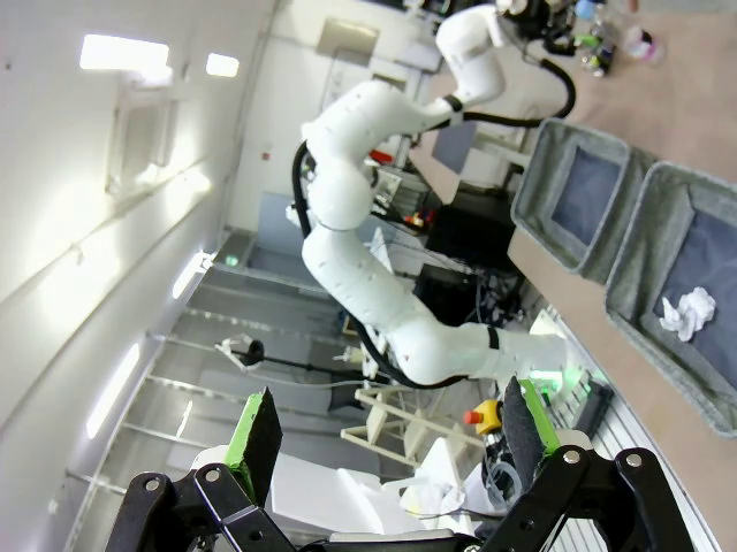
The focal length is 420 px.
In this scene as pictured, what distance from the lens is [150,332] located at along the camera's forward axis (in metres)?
3.696

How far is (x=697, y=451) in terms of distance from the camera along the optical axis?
0.361 metres

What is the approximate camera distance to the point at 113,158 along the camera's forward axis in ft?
7.368

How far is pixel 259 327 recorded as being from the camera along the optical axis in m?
4.497

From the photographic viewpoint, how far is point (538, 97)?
2.552m

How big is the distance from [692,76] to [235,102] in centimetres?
537.2

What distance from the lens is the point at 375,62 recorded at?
558.6cm

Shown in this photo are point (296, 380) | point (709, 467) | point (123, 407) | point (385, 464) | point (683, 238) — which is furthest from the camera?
point (296, 380)

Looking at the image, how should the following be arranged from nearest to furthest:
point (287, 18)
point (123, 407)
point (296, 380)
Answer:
point (123, 407)
point (296, 380)
point (287, 18)

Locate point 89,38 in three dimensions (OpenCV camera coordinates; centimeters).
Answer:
(-143.2, -128.4, 155.2)

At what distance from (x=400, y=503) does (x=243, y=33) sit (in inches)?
202.90

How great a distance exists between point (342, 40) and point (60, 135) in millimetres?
4913

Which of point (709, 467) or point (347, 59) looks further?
point (347, 59)

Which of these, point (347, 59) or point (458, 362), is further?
point (347, 59)

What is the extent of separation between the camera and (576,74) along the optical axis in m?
0.764

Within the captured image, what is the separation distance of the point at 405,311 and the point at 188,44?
3357mm

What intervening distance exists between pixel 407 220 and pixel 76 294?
6.483 ft

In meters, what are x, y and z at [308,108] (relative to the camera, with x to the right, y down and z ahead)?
(-0.872, -2.623, 5.783)

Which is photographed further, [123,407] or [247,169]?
[247,169]

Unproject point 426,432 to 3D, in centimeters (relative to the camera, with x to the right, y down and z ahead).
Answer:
(35.4, 87.2, 242.8)

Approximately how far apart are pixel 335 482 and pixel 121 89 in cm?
246.0

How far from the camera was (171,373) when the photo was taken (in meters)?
3.500

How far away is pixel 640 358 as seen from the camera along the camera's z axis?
0.502 meters
